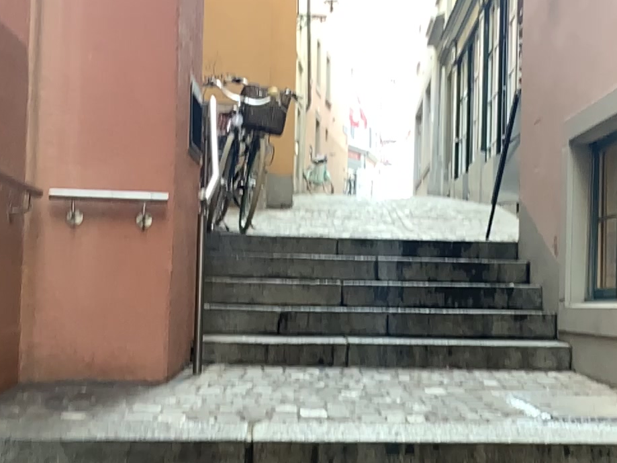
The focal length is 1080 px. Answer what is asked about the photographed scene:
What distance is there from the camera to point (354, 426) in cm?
386

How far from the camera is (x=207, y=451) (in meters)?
3.57

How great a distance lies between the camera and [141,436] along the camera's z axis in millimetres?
3650

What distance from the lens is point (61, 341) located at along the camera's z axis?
15.9ft

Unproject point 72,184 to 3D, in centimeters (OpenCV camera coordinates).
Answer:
(-104, -21, 488)

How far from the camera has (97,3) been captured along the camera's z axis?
194 inches

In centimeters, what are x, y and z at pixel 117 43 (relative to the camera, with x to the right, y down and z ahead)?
(-86, -84, 495)

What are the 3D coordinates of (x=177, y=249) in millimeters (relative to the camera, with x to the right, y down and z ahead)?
(-597, 86, 5001)

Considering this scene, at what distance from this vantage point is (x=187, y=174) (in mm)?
5044

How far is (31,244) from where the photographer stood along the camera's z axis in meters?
4.82

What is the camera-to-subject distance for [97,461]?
3.54 m

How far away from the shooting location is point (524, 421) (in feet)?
12.9
